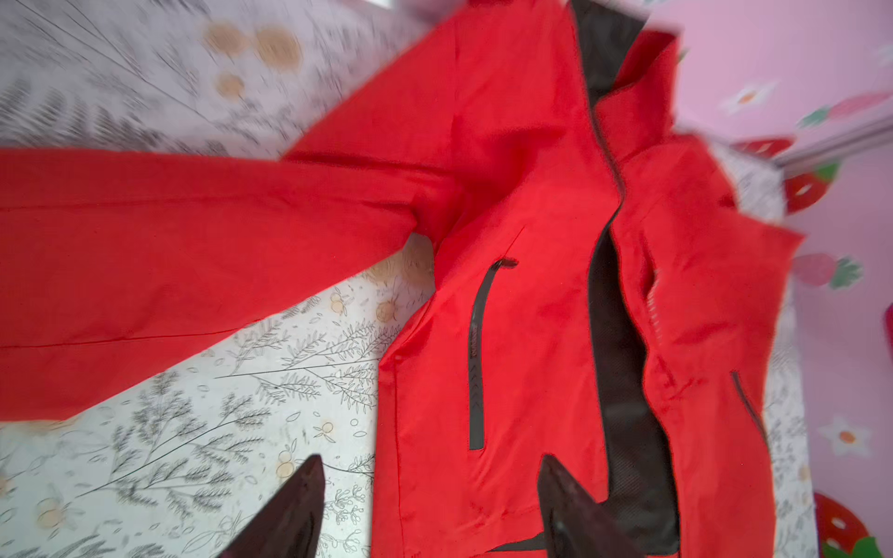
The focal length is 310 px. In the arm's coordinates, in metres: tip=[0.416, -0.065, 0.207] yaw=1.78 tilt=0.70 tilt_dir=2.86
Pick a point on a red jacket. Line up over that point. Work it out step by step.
Red jacket: at (609, 368)
Where the gripper would land: (358, 377)
Offset right in the image ≈ 0.276 m
Offset up in the image ≈ -0.003 m
Image right, in the arm's axes = (cos(yaw), sin(yaw)) = (cos(1.78), sin(1.78)) = (-0.208, 0.978)
Image up, in the arm's axes = (-sin(yaw), cos(yaw)) = (-0.978, -0.208)
Move = offset right × image right + offset up × image up = 0.276 × (-0.208, 0.978) + (-0.003) × (-0.978, -0.208) = (-0.054, 0.271) m
Target = tip + move = (0.416, -0.065) + (-0.054, 0.271) = (0.362, 0.206) m
Length of the move = √((-0.054)² + 0.271²) = 0.276 m
Already lined up (within 0.02 m)? 0.276 ≥ 0.02, so no
